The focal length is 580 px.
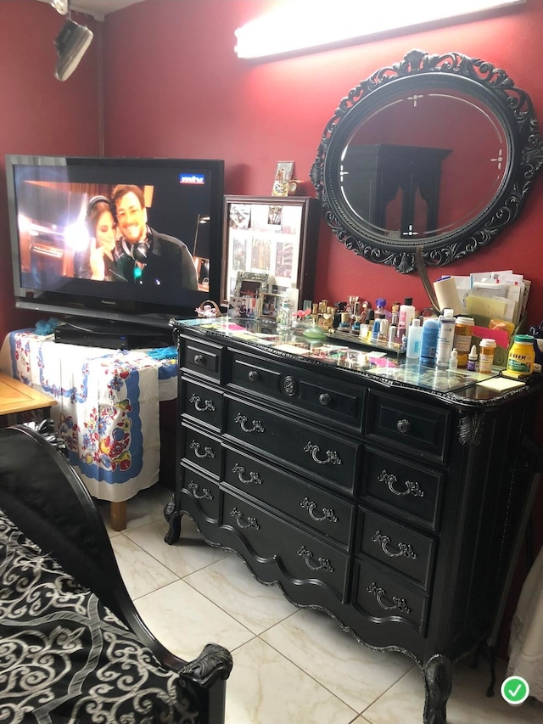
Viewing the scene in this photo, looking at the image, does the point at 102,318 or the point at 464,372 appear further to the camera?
the point at 102,318

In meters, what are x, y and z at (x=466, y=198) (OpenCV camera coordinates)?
(0.64, -0.54, 1.92)

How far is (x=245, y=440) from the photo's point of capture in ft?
7.03

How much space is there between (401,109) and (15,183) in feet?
6.82

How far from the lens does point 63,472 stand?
1.41m

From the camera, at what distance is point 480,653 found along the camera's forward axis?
1.94 metres

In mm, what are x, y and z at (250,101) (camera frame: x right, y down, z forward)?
(-93, -1162, 2605)

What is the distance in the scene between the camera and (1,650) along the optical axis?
101 centimetres

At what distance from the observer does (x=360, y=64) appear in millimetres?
2170

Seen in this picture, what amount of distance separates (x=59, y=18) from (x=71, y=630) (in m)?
3.24

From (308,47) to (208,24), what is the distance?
2.38 ft

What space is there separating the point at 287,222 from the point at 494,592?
60.9 inches

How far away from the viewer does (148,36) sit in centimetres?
307

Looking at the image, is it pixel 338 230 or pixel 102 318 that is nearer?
pixel 338 230

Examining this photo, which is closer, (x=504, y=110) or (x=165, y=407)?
(x=504, y=110)

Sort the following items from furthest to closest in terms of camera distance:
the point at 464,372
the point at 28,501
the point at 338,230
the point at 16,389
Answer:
the point at 16,389 > the point at 338,230 > the point at 464,372 > the point at 28,501

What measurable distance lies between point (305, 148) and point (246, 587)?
1.79 metres

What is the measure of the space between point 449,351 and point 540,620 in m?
0.84

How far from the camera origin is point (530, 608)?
5.90ft

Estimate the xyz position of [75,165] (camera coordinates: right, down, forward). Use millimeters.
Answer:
(-990, -992, 2943)

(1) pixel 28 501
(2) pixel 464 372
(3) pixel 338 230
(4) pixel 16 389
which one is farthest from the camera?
(4) pixel 16 389

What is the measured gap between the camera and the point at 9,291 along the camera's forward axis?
330cm

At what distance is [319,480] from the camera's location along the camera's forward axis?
1896mm
